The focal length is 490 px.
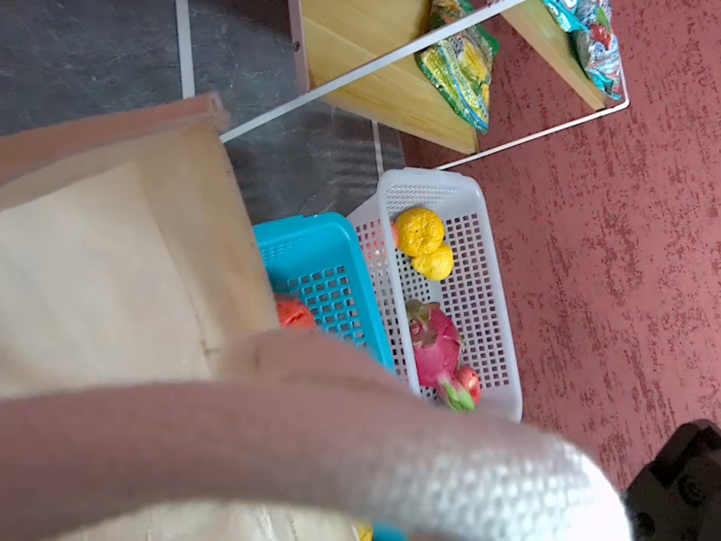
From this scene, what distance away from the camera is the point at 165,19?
1.635 feet

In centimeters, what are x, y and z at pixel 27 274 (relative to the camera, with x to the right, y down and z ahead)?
(-13.3, -0.1, 24.3)

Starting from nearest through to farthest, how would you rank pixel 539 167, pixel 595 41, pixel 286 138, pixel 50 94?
pixel 595 41
pixel 50 94
pixel 286 138
pixel 539 167

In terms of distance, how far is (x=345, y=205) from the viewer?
2.143 feet

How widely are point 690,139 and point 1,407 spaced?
708 millimetres

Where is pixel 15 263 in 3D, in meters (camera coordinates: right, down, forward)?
(-0.136, -0.005, 0.239)

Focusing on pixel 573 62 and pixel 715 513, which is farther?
pixel 573 62

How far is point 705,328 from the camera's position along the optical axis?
0.60 m

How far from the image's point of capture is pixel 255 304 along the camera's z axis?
0.29 metres

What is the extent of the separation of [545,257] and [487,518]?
0.71 m

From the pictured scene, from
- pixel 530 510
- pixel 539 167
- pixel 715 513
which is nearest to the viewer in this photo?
pixel 530 510

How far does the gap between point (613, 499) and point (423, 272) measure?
2.076 feet

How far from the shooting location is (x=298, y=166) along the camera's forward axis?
1.965ft

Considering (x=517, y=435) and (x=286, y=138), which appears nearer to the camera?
(x=517, y=435)

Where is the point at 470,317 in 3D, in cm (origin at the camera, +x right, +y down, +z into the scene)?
(17.2, 6.7, 74.4)

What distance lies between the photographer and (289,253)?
495 mm

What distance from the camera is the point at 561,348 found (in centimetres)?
73.7

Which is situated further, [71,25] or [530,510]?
[71,25]

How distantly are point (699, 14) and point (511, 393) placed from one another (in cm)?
56.3

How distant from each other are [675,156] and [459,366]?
1.397 feet

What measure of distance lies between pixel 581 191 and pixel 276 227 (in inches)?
18.47

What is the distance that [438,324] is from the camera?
2.015 feet

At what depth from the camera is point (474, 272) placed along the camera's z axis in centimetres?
73.7
